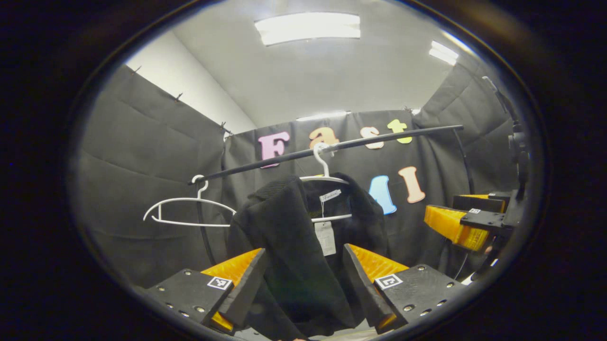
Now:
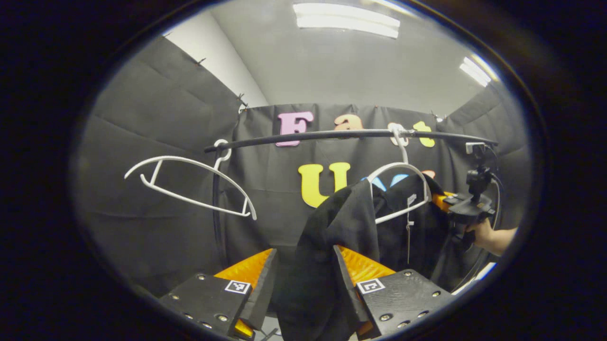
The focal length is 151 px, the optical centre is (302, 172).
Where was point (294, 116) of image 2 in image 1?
[272, 138]
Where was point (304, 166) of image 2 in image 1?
hidden
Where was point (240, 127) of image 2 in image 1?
[226, 155]
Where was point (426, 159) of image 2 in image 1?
[405, 156]
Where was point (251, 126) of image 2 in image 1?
[236, 152]
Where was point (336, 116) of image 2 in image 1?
[310, 131]
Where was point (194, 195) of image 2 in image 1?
[195, 219]
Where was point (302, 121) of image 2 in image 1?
[280, 141]
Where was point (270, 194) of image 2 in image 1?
hidden
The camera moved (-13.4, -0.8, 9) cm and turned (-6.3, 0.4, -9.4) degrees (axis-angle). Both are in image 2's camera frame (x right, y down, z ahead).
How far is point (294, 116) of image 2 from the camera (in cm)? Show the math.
Same point in image 1: (272, 138)
Lens distortion: too large to triangulate
Estimated depth ≈ 112.6 cm
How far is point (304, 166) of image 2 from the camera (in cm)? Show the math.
Same point in image 1: hidden, so can't triangulate
Estimated depth ≈ 96.6 cm
